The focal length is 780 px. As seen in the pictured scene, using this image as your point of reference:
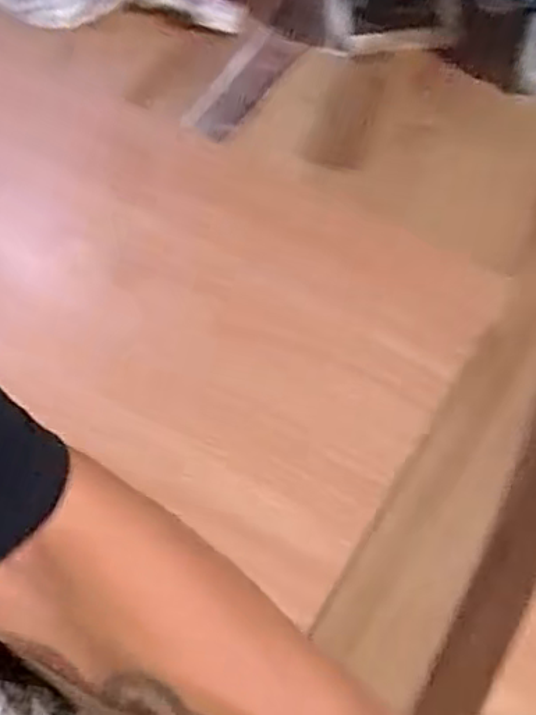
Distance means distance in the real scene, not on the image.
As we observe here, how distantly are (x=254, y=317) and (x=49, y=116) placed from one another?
24.9 cm

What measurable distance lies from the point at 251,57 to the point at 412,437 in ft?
1.194

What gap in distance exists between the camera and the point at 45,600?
0.298 metres

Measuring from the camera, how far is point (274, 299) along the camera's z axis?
541mm

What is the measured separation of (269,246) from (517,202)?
0.637 ft

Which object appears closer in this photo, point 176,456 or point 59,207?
point 176,456

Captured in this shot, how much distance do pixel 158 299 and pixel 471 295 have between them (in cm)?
22.0

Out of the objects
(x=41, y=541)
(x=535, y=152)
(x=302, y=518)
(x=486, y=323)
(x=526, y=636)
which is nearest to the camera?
(x=41, y=541)

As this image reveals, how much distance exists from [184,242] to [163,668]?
33.3 cm

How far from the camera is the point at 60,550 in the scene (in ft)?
0.962

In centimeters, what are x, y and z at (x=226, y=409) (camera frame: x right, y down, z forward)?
(-2.7, 3.5, 51.2)

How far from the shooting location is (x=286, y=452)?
49.2 cm

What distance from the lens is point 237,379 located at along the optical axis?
52.1 centimetres

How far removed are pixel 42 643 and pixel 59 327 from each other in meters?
0.293

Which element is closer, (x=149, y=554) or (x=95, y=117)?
(x=149, y=554)

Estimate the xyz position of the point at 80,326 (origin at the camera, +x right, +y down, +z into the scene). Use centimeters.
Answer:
(-13.1, -2.2, 56.1)

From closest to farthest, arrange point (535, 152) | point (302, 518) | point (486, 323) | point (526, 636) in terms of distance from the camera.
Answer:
1. point (526, 636)
2. point (302, 518)
3. point (486, 323)
4. point (535, 152)

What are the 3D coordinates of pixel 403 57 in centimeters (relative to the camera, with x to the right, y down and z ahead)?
(11.1, -24.5, 63.9)

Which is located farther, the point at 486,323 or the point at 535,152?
the point at 535,152

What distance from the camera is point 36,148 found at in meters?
0.622

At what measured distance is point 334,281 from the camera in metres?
0.556

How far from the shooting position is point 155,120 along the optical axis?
64.1 centimetres

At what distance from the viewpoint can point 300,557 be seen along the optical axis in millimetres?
462
